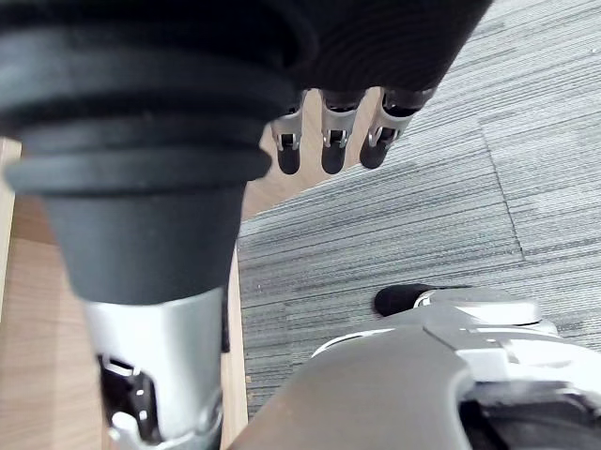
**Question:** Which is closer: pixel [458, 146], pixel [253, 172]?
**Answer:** pixel [253, 172]

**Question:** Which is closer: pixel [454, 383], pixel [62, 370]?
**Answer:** pixel [454, 383]

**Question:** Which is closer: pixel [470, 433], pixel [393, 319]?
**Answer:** pixel [470, 433]

